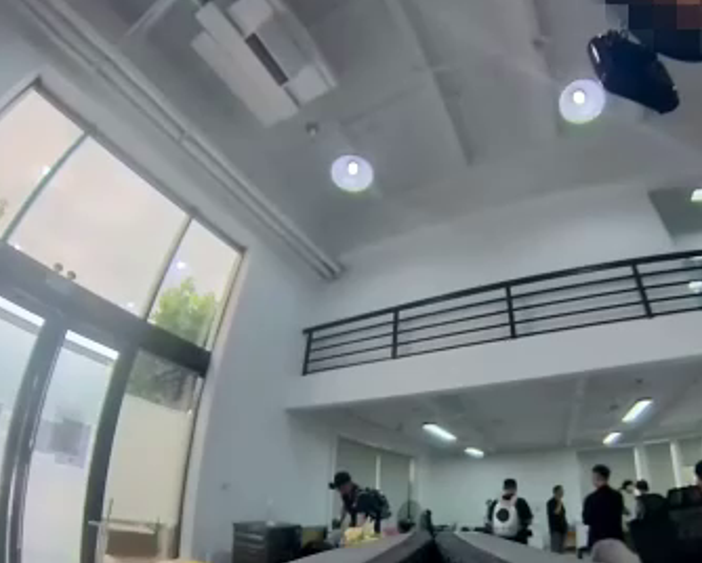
Of the surface at (133, 444) and the surface at (274, 370), the one nearer the lens is the surface at (133, 444).
Measured from the camera, the surface at (652, 179) is 3.1 metres away.
From where the picture was taken, the surface at (627, 190) is about 3.3 metres away.
The z-distance from the camera to the surface at (549, 196) is 3.8 metres.
The depth of the surface at (198, 198) is 4.2 metres.
